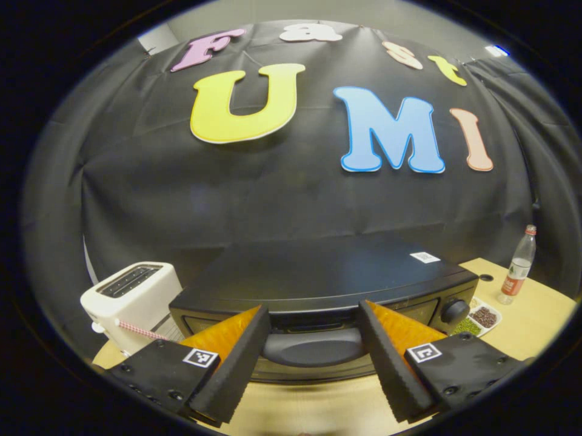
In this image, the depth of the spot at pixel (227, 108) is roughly 43.5 centimeters.
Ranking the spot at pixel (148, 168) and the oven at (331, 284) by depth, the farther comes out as the spot at pixel (148, 168).
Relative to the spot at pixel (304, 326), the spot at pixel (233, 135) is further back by 29.3 centimeters.
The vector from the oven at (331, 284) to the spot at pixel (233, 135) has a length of 44.5 centimeters.
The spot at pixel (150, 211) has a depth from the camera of 45.3 centimeters.
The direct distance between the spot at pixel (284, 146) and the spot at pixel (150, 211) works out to 42.5 centimeters.
